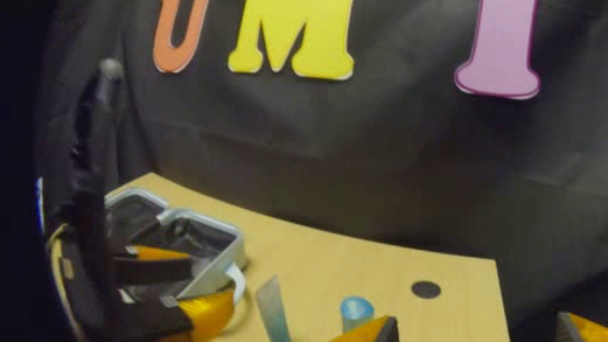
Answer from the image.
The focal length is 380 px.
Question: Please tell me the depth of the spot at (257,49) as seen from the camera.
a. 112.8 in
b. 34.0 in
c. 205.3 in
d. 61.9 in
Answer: b

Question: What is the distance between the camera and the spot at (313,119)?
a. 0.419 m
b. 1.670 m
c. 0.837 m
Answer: c

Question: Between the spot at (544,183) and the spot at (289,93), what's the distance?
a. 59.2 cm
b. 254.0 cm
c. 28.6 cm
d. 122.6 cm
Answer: a

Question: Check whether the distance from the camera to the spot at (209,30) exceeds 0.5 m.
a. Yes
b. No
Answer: a

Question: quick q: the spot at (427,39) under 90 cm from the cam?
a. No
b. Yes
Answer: b

